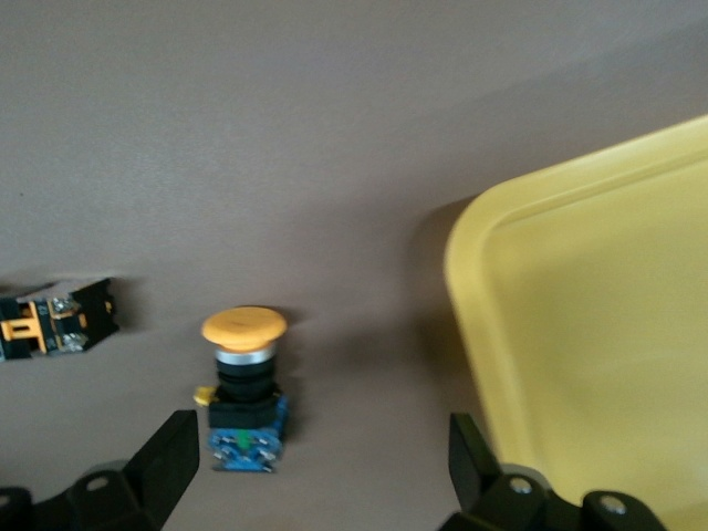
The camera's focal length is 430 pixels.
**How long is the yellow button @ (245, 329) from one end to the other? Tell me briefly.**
Measured end to end, the yellow button @ (245, 329) is approximately 3.8 cm.

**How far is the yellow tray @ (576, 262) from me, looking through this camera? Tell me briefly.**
The yellow tray @ (576, 262) appears at a camera distance of 21.8 cm.

